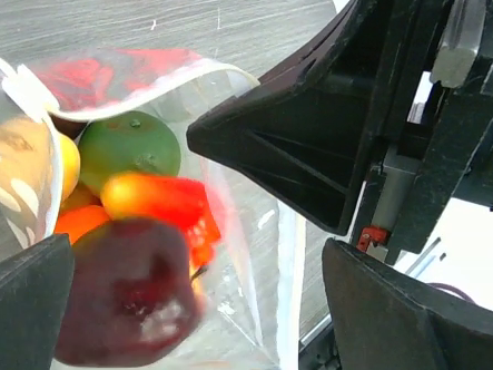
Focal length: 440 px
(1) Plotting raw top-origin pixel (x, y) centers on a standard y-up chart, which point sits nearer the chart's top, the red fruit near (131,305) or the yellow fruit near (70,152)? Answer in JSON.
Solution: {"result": "the red fruit"}
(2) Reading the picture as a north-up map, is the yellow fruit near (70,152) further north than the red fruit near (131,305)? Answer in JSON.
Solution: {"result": "yes"}
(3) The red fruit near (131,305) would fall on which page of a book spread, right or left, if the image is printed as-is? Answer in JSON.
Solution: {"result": "left"}
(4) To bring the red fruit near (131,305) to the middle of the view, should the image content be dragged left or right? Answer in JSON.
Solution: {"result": "right"}
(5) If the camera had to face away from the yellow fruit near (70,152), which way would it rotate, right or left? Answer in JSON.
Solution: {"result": "right"}
